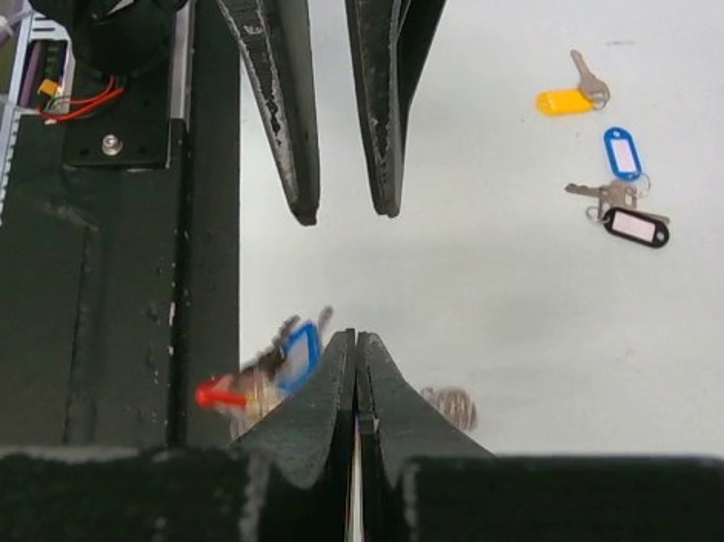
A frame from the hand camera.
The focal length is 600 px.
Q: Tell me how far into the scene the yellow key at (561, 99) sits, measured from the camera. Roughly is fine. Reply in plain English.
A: The yellow key at (561, 99) is at a depth of 47 cm.
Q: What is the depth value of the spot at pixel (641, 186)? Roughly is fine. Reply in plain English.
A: The distance between the lens and the spot at pixel (641, 186) is 45 cm.
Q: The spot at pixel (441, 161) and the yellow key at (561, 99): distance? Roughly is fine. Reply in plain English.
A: The distance separating the spot at pixel (441, 161) and the yellow key at (561, 99) is roughly 12 cm.
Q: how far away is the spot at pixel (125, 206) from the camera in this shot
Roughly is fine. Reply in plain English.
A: The spot at pixel (125, 206) is at a depth of 41 cm.
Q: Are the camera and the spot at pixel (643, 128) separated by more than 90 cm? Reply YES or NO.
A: NO
